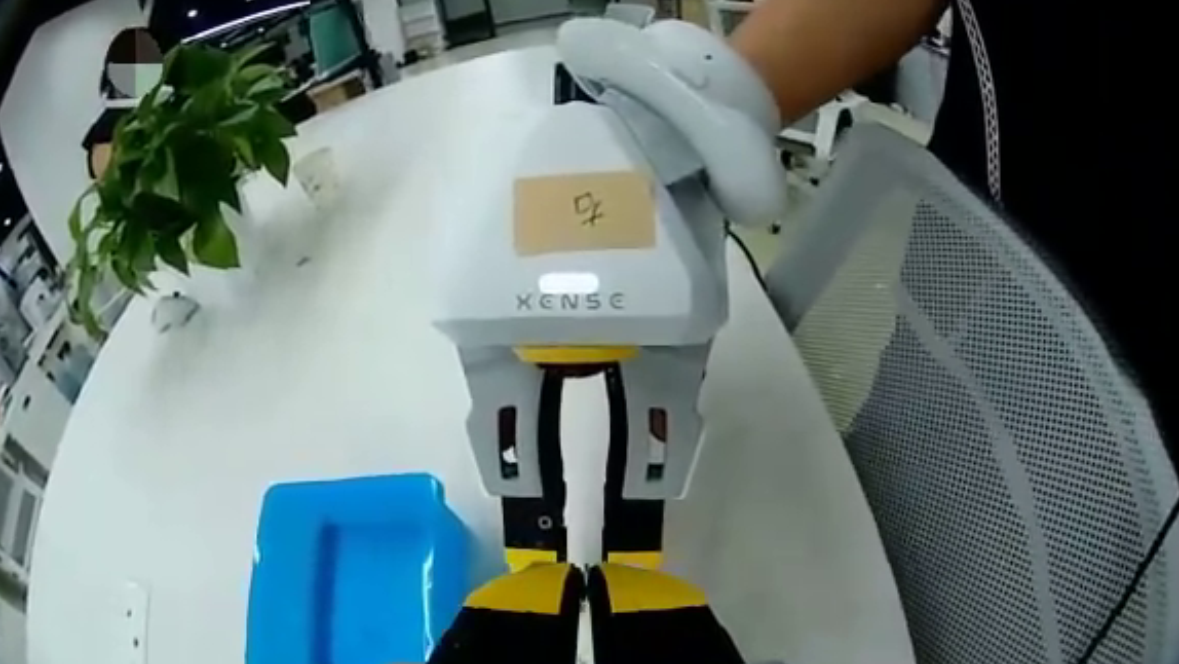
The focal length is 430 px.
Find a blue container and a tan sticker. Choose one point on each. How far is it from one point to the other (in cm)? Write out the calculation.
Blue container: at (360, 560), depth ≈ 22.2 cm
Tan sticker: at (565, 212), depth ≈ 7.4 cm
Offset in the image plane ≈ 19.7 cm
Depth offset = 22.2 − 7.4 = 14.8 cm
Distance = √(offset in the image plane² + depth offset²) = √(19.7² + 14.8²) = 24.6 cm
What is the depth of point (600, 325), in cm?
7.6
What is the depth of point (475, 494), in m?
0.248
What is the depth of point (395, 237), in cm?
44.9
